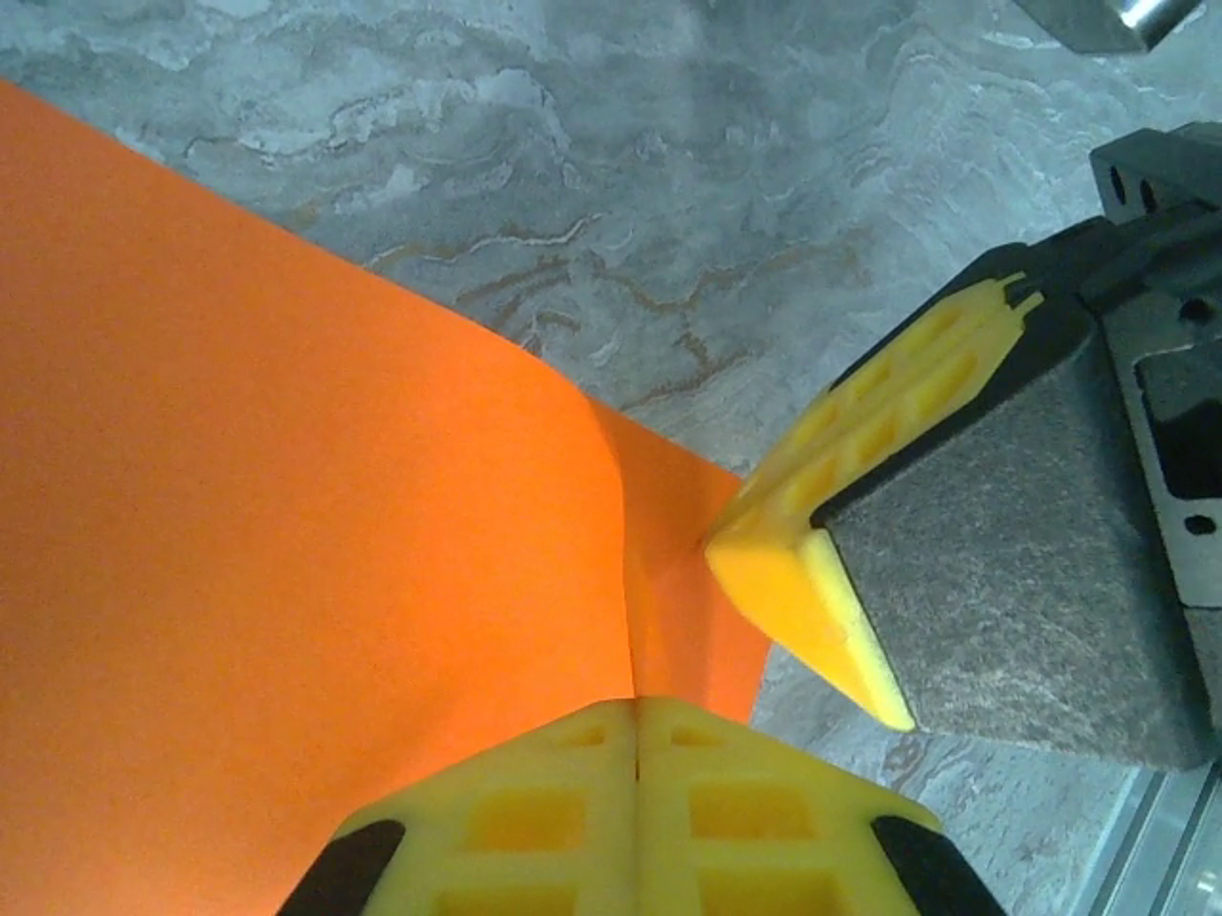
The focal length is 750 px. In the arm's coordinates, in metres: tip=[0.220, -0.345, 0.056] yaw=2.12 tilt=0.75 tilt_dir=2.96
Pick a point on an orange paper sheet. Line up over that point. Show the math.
Orange paper sheet: pixel (329, 544)
Spot straight below the gripper: (507, 682)
Error right in the image: about -0.030 m
Error up in the image: about 0.024 m
Image right, in the arm's axes = (cos(yaw), sin(yaw)) = (cos(2.12), sin(2.12)) = (-0.522, 0.853)
Image up, in the arm's axes = (-sin(yaw), cos(yaw)) = (-0.853, -0.522)
Move = error right * image right + error up * image up = -0.030 * (-0.522, 0.853) + 0.024 * (-0.853, -0.522) = (-0.005, -0.038) m
New position = tip + move = (0.220, -0.345) + (-0.005, -0.038) = (0.215, -0.383) m
Distance to move = sqrt((-0.005)^2 + (-0.038)^2) = 0.038 m
Lined up already (within 0.02 m)? 0.038 >= 0.02, so no
